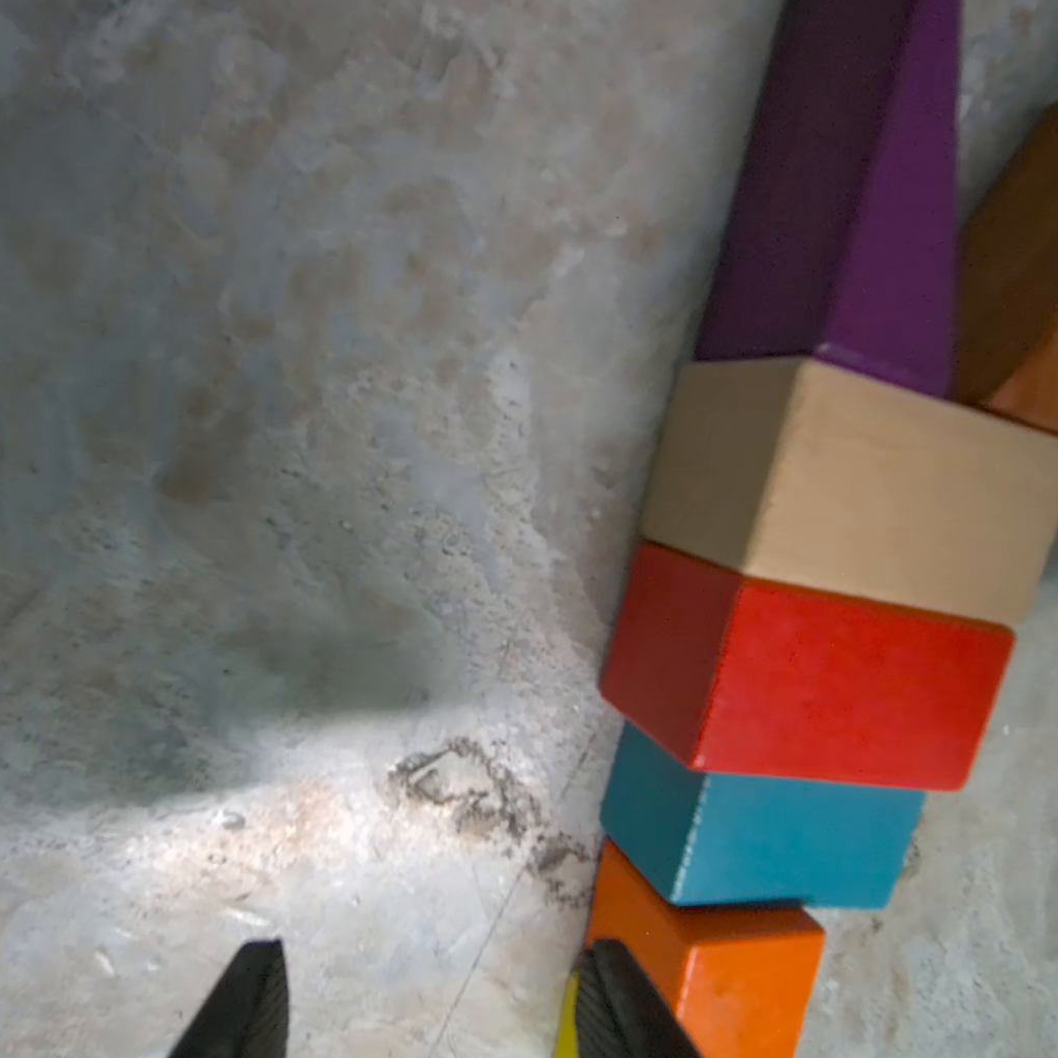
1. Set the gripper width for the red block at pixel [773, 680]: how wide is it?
Approximately 28 millimeters.
